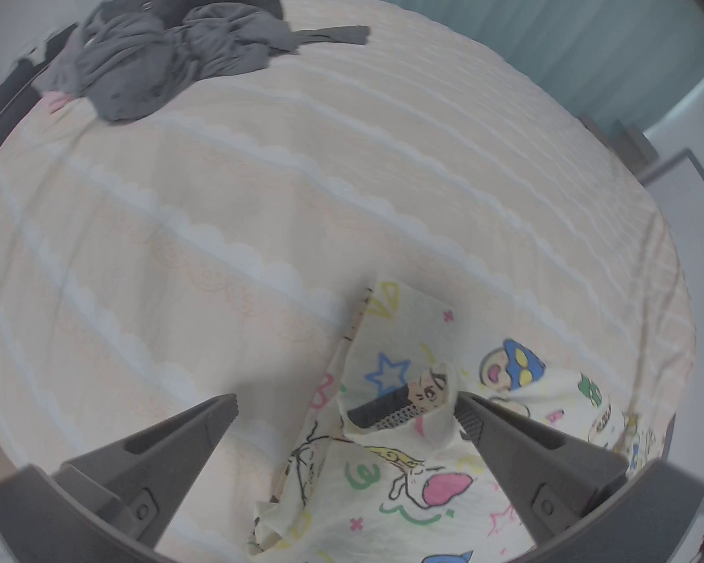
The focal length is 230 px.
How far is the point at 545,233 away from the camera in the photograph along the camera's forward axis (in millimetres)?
195

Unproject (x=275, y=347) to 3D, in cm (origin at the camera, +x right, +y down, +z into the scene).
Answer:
(-3.9, 3.4, 11.0)

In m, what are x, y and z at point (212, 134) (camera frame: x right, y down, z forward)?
(-0.111, -0.119, 0.144)

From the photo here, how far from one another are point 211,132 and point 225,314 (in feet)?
0.50

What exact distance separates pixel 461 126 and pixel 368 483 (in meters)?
0.33

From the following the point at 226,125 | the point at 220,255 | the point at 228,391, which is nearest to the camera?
the point at 228,391

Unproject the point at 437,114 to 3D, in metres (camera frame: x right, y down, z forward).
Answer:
(0.101, -0.195, 0.218)

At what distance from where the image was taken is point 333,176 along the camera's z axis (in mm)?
152

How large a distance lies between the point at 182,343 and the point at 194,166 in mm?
123

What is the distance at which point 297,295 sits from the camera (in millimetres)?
121

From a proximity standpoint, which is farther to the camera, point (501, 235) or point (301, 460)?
point (501, 235)

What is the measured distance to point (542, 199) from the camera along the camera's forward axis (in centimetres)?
21.7

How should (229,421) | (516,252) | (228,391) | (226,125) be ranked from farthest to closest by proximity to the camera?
1. (516,252)
2. (226,125)
3. (228,391)
4. (229,421)

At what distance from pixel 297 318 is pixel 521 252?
195mm

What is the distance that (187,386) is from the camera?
0.306ft

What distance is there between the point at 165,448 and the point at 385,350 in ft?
0.32

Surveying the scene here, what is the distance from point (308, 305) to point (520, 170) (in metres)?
0.29

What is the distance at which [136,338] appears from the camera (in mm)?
92

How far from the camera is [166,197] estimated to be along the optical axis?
0.12 m

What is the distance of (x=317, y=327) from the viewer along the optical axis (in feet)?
0.39

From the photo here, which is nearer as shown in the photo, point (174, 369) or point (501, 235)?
point (174, 369)

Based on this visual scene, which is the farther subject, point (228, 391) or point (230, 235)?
point (230, 235)

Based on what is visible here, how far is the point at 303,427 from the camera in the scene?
101mm
